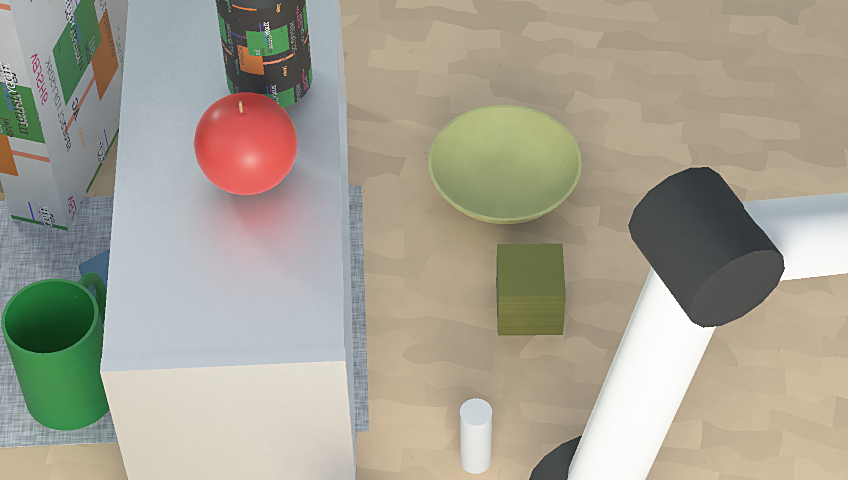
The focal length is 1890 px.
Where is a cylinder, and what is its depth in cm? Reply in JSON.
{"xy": [475, 435], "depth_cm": 153.4}
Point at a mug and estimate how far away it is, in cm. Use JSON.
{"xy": [54, 327], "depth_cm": 162.2}
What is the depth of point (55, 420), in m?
1.600
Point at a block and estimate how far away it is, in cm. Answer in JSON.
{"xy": [530, 289], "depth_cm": 162.7}
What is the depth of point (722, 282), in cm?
120.5
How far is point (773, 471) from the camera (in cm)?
157.7
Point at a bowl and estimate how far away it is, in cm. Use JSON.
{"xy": [504, 163], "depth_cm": 178.8}
